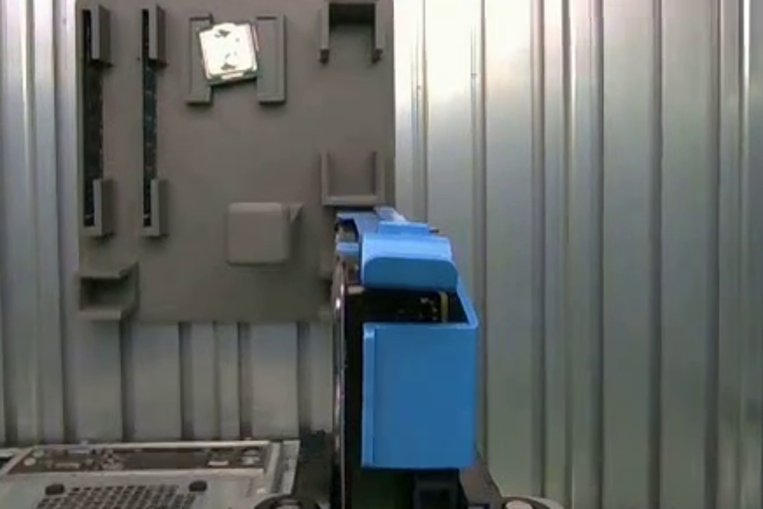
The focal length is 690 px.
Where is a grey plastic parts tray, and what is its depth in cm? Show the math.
Position in the image: (237, 107)
Opposite edges: (79, 155), (392, 155)
Size in pixels = 392 - 79 = 313 px
Physical size ~ 19.8 cm
Distance from the camera = focal length * physical size / size in pixels = 690 * 19.8 / 313 = 43.6 cm
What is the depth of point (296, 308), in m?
0.456
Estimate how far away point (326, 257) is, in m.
0.453
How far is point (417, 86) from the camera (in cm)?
45.8
